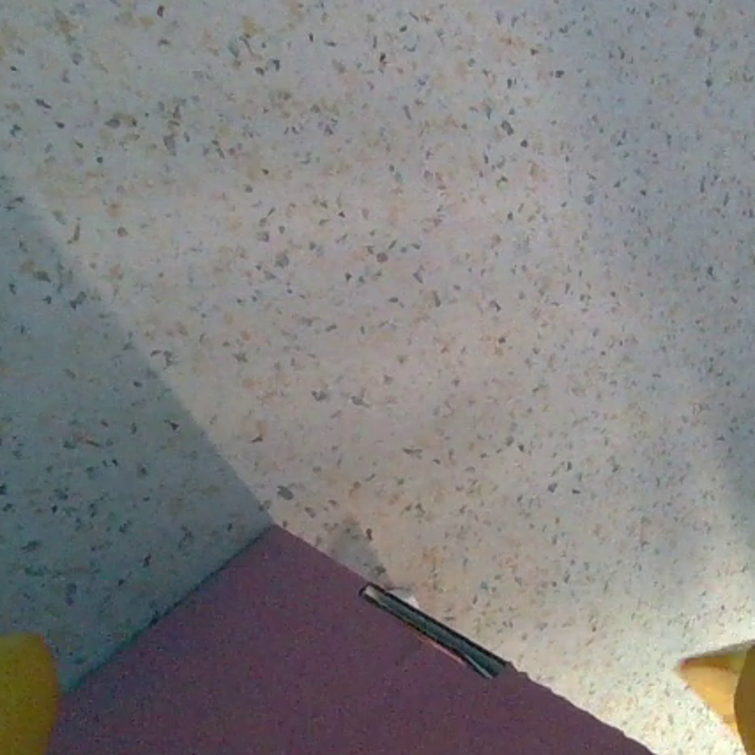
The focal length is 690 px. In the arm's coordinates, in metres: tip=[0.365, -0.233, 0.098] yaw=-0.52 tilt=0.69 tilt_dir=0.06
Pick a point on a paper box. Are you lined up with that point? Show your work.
Paper box: at (349, 752)
Going straight down, the gripper lands at: (189, 534)
Gap right in the picture: about 0.002 m
Gap up in the picture: about -0.019 m
Picture right, in the arm's axes = (cos(yaw), sin(yaw)) = (cos(-0.52), sin(-0.52)) = (0.868, -0.497)
Picture up, in the arm's axes = (-sin(yaw), cos(yaw)) = (0.497, 0.868)
Move = gap right * picture right + gap up * picture up = 0.002 * (0.868, -0.497) + (-0.019) * (0.497, 0.868) = (-0.008, -0.017) m
Target = tip + move = (0.365, -0.233) + (-0.008, -0.017) = (0.357, -0.250) m
Distance to move = sqrt((-0.008)^2 + (-0.017)^2) = 0.019 m
Lined up (within 0.02 m)? 0.019 < 0.02, so yes
